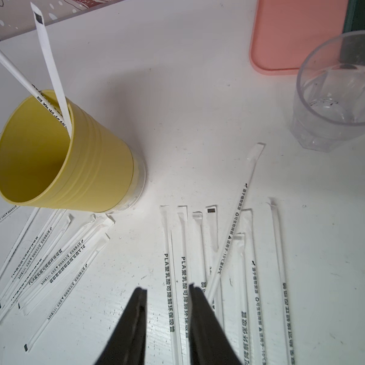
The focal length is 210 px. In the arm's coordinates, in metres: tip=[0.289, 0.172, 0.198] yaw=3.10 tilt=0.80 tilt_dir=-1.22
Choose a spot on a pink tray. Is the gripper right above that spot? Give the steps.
Pink tray: pixel (295, 37)
Going straight down, the gripper lands at: (218, 261)
Gap right in the image: about 0.121 m
Gap up in the image: about 0.280 m
Image right, in the arm's axes = (cos(yaw), sin(yaw)) = (cos(3.10), sin(3.10)) = (-0.999, 0.042)
Image up, in the arm's axes = (-sin(yaw), cos(yaw)) = (-0.042, -0.999)
Move = gap right * image right + gap up * image up = 0.121 * (-0.999, 0.042) + 0.280 * (-0.042, -0.999) = (-0.133, -0.275) m
New position = tip + move = (0.289, 0.172) + (-0.133, -0.275) = (0.156, -0.103) m
Length of the move = sqrt((-0.133)^2 + (-0.275)^2) = 0.305 m
Lined up (within 0.02 m)? 0.305 >= 0.02, so no
